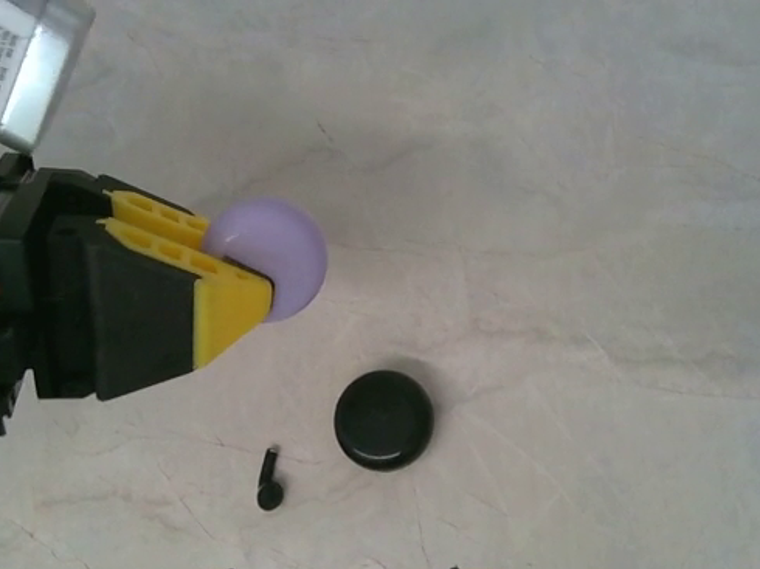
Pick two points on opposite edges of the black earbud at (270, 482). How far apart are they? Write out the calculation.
Physical span ≈ 3.2 cm
Opposite edges: (270, 448), (270, 510)
Span in the image = 510 − 448 = 62 px
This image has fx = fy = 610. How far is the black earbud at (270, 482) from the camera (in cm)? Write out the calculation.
Depth = focal length × physical span / span in the image = 610 × 3.2 / 62 = 31.5 cm
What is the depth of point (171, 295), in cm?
20.1
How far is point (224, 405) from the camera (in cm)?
34.6
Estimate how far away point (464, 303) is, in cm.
30.5
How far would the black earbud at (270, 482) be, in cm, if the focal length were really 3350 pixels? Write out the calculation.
Depth = focal length × physical span / span in the image = 3350 × 3.2 / 62 = 172.9 cm
